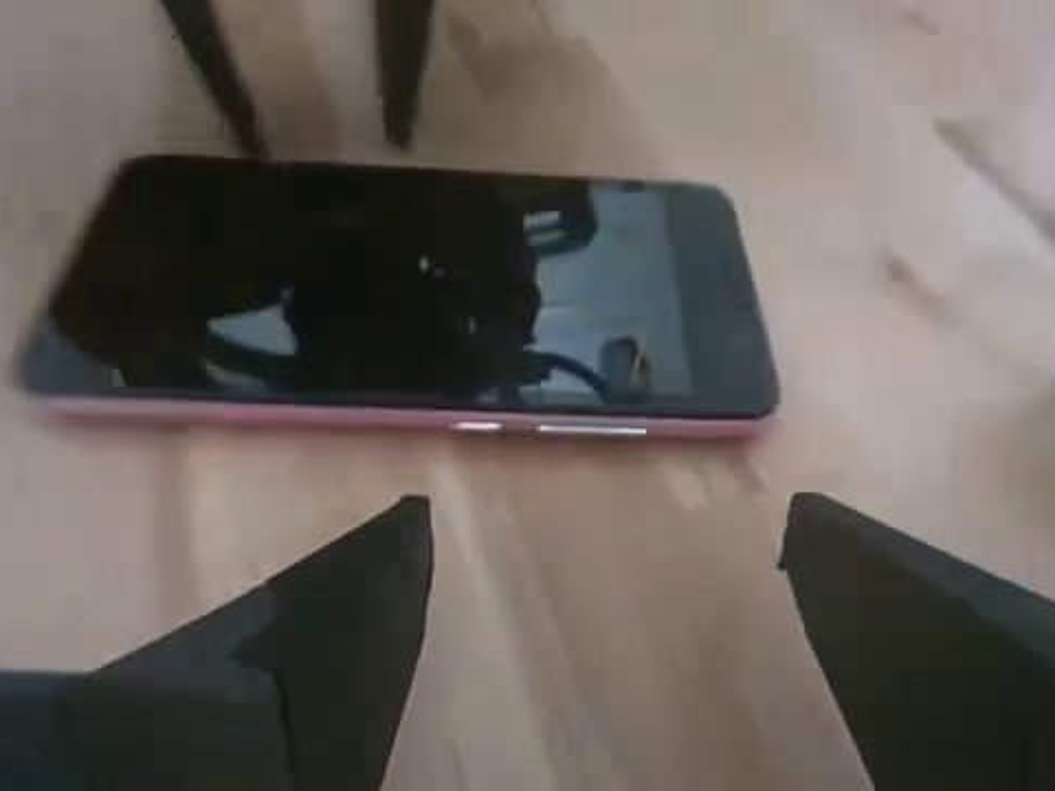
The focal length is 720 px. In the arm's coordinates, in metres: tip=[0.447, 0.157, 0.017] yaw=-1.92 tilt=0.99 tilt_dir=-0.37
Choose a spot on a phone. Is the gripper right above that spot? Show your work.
Phone: pixel (398, 291)
Where the gripper would land: (600, 572)
Error right in the picture: about -0.041 m
Error up in the picture: about 0.057 m
Picture right, in the arm's axes = (cos(yaw), sin(yaw)) = (cos(-1.92), sin(-1.92)) = (-0.342, -0.940)
Picture up, in the arm's axes = (-sin(yaw), cos(yaw)) = (0.940, -0.342)
Move = error right * picture right + error up * picture up = -0.041 * (-0.342, -0.940) + 0.057 * (0.940, -0.342) = (0.068, 0.019) m
Goal = tip + move = (0.447, 0.157) + (0.068, 0.019) = (0.515, 0.176) m
Distance to move = sqrt(0.068^2 + 0.019^2) = 0.071 m
Lined up (within 0.02 m)? 0.071 >= 0.02, so no
